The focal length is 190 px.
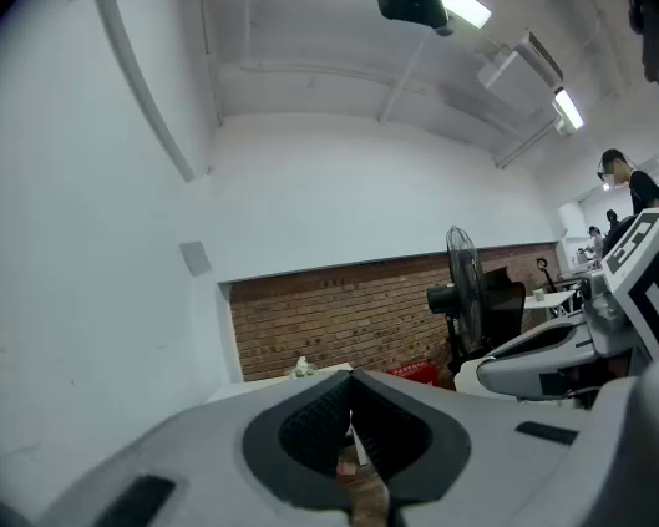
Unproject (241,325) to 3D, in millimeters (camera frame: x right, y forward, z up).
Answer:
(-655, 1280, -445)

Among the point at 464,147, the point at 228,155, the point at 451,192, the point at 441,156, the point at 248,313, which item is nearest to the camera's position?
the point at 248,313

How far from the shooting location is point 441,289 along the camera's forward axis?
3.136 feet

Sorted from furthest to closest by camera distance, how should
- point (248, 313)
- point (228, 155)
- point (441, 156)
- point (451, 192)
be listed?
1. point (441, 156)
2. point (451, 192)
3. point (228, 155)
4. point (248, 313)

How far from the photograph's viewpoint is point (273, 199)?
1401mm

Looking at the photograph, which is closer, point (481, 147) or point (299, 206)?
point (299, 206)

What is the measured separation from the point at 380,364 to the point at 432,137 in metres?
2.772

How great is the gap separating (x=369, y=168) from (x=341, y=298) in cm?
121.5

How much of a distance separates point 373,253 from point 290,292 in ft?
2.281

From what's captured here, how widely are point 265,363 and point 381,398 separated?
142.4 centimetres

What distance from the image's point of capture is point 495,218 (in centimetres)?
188.6

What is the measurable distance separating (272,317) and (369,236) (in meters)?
0.966

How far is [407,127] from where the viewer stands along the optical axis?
1.996 metres

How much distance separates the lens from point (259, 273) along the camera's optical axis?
1.253 metres

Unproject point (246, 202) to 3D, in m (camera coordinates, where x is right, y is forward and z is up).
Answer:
(-0.632, 1.359, 0.465)

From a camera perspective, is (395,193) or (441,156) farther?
(441,156)

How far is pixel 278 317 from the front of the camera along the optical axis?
4.388ft

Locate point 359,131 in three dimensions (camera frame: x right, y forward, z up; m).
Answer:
(0.291, 1.792, 1.419)

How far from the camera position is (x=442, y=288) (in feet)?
3.142

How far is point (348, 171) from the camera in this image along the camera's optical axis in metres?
1.599

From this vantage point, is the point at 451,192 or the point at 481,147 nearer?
the point at 451,192

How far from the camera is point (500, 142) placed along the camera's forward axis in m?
2.277

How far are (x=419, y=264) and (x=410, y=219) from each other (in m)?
0.428
